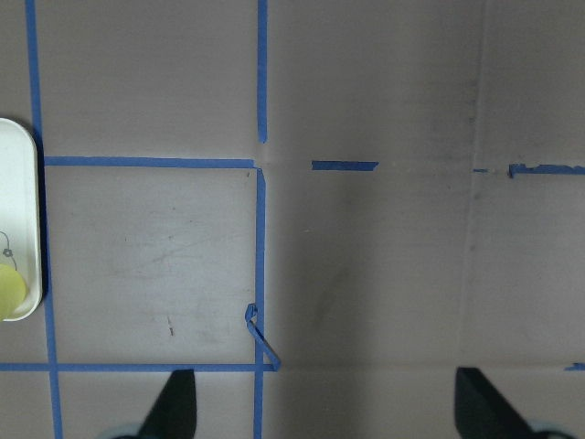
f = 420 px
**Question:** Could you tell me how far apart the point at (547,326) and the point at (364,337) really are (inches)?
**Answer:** 8.8

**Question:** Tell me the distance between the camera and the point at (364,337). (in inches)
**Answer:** 19.7

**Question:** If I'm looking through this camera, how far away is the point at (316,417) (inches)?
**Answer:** 20.2

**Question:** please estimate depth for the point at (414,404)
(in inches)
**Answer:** 20.3

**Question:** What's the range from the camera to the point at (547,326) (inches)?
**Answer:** 20.0

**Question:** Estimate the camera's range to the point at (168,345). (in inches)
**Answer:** 19.4

